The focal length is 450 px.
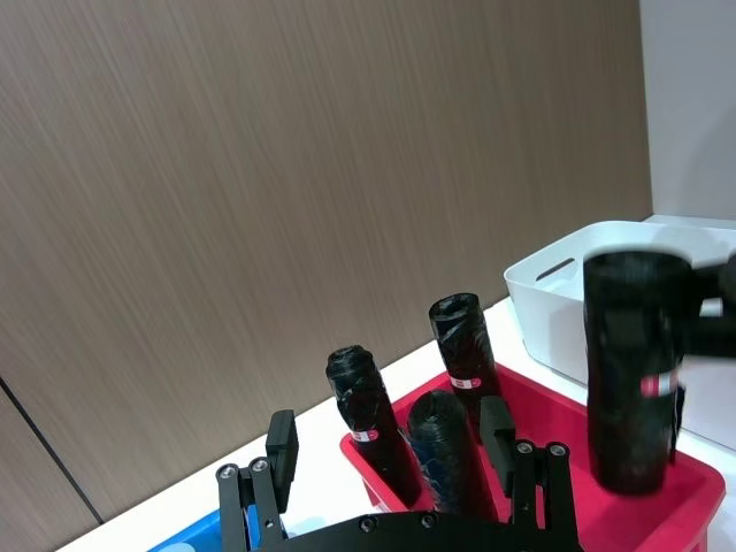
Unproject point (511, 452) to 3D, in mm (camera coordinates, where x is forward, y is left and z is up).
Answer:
(160, -50, -65)

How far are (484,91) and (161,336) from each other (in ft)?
1.745

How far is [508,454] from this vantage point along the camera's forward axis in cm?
15.9

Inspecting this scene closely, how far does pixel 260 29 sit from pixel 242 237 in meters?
0.231

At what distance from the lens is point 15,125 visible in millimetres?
416

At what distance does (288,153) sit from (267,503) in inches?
17.54

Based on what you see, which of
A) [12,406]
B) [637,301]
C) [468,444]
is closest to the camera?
[637,301]

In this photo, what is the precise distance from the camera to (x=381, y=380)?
0.385m

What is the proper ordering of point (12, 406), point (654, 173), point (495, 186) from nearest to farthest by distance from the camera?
point (12, 406) → point (495, 186) → point (654, 173)

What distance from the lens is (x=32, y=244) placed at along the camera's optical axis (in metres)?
0.438

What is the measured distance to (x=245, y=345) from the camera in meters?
0.552

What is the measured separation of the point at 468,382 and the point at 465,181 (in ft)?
1.115

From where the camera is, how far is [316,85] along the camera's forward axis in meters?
0.533

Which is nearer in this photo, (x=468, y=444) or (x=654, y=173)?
(x=468, y=444)

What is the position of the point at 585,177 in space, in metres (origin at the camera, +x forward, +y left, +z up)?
(0.763, -0.365, 0.157)

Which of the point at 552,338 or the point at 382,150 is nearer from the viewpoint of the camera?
the point at 552,338

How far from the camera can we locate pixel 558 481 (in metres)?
0.147

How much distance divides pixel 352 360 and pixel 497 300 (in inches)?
16.35

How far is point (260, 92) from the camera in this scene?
19.95 inches

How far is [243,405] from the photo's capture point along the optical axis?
1.853 ft

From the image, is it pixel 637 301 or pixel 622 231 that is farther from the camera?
pixel 622 231

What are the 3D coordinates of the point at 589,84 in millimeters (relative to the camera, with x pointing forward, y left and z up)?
(727, -354, 300)

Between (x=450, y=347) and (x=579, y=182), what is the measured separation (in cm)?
51.0
